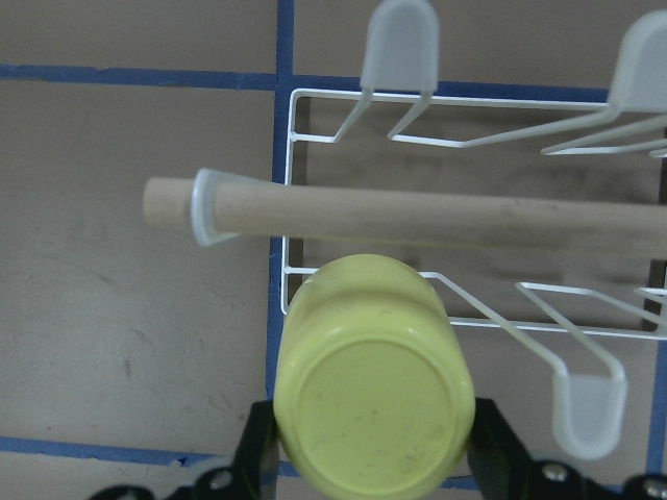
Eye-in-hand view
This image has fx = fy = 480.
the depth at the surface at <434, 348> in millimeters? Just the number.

131

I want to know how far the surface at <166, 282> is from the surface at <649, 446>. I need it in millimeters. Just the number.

315

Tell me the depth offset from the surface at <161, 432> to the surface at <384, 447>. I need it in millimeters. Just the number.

-177

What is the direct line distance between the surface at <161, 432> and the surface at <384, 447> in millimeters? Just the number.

226

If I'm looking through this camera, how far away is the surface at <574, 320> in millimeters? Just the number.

290

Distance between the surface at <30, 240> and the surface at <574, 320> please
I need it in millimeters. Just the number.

339

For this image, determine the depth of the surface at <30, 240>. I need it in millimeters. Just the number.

305

